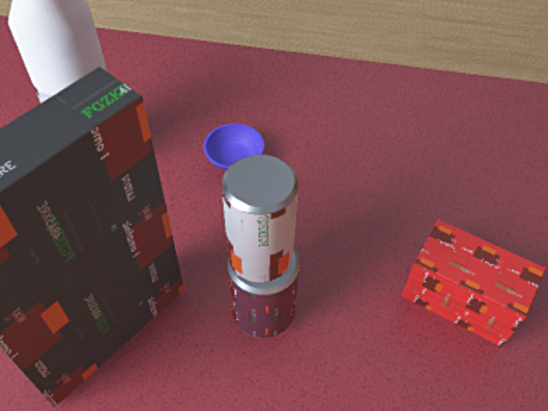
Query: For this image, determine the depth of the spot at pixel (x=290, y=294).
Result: 59.9 cm
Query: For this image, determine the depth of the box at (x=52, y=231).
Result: 45.3 cm
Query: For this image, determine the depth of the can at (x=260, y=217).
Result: 48.7 cm
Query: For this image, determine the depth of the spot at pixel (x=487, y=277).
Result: 62.6 cm
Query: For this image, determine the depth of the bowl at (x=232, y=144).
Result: 83.4 cm
